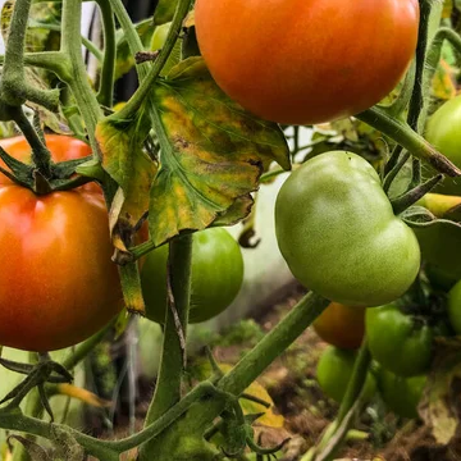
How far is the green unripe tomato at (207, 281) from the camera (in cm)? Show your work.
Edge pixels: (140, 275), (243, 275)
True size ≈ 8.9 cm
Size in the image = 243 - 140 = 103 px
Focal length ≈ 690 px
Depth = focal length * true size / size in the image = 690 * 8.9 / 103 = 59.6 cm
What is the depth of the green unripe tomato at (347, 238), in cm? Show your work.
Edge pixels: (299, 165), (386, 304)
True size ≈ 9.3 cm
Size in the image = sqrt((386 - 299)^2 + (304 - 165)^2) = 164 px
Depth = focal length * true size / size in the image = 690 * 9.3 / 164 = 39.1 cm
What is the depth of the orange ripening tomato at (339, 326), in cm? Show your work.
Edge pixels: (312, 326), (365, 326)
True size ≈ 7.1 cm
Size in the image = 365 - 312 = 53 px
Depth = focal length * true size / size in the image = 690 * 7.1 / 53 = 92.4 cm
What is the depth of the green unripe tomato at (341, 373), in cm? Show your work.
Edge pixels: (315, 378), (375, 378)
True size ≈ 8.7 cm
Size in the image = 375 - 315 = 60 px
Depth = focal length * true size / size in the image = 690 * 8.7 / 60 = 100.0 cm
